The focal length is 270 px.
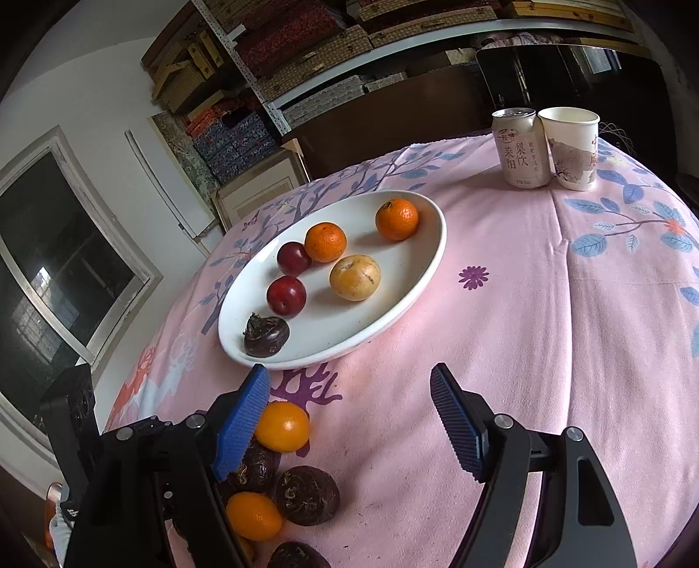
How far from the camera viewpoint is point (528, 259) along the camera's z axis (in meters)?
0.184

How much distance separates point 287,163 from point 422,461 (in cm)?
127.0

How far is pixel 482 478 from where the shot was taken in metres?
0.059

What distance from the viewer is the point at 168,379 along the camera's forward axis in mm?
308

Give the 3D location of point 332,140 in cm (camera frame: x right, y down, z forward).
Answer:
(-8.2, -69.4, 103.7)

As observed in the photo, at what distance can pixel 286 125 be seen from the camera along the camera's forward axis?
1069 millimetres

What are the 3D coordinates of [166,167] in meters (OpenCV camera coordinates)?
(-1.040, -0.732, 1.120)

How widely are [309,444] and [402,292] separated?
13.9 cm

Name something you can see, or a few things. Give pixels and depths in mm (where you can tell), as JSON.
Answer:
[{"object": "paper cup", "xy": [572, 149]}, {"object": "white plate", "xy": [419, 280]}, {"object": "can", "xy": [519, 149], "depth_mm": 214}]

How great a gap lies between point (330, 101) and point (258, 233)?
33.57 inches

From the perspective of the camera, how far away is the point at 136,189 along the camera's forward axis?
3.258ft

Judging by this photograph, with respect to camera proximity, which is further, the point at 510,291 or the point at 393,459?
the point at 510,291

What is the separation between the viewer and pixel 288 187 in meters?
1.190

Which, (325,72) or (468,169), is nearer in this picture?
(468,169)

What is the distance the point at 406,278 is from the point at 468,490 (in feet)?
0.563

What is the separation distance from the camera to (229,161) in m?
1.311

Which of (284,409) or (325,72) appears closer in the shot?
(284,409)

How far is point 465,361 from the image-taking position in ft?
0.522
